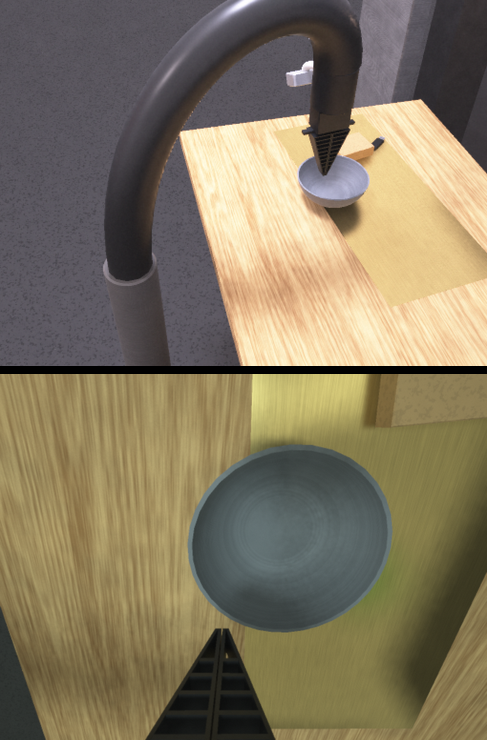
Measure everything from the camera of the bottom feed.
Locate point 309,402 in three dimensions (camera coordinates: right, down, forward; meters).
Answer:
(0.047, -0.108, 0.188)

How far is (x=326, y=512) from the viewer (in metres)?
0.216

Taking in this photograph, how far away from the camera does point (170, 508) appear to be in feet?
0.721

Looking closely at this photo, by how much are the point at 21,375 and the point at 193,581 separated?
0.624 ft

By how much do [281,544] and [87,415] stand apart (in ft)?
0.571

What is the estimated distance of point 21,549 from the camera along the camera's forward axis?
23.4 centimetres

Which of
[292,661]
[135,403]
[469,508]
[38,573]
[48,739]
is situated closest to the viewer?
[135,403]

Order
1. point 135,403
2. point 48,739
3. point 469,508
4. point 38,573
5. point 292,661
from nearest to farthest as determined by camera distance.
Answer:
point 135,403, point 469,508, point 38,573, point 292,661, point 48,739

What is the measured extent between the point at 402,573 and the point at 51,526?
31.3cm

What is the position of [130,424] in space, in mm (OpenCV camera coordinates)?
(-81, -95, 192)

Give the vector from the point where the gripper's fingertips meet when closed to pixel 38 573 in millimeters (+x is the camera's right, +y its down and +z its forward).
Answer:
(-175, -33, 89)

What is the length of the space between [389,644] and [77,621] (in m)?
0.327

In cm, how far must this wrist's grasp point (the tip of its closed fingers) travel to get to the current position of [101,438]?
16.8

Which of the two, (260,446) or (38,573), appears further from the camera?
(38,573)

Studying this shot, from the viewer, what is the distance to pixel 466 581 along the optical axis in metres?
0.255

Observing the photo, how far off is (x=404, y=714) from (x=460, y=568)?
212 mm

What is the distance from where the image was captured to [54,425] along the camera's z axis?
19.2 centimetres

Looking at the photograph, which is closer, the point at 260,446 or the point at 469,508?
the point at 260,446

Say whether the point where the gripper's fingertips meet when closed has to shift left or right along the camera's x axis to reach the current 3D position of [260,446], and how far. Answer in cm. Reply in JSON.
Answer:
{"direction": "right", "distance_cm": 2.5}

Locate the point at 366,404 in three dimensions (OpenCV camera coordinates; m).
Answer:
(0.087, -0.108, 0.189)

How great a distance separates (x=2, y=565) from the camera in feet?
0.788

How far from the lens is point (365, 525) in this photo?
0.197 m

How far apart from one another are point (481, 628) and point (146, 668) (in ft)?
1.191

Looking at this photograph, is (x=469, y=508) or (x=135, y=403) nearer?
(x=135, y=403)

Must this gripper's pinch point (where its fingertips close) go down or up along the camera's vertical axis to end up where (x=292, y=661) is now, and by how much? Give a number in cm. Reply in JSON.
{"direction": "down", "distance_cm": 6.7}

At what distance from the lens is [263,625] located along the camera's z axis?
8.39 inches

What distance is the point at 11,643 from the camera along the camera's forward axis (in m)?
1.427
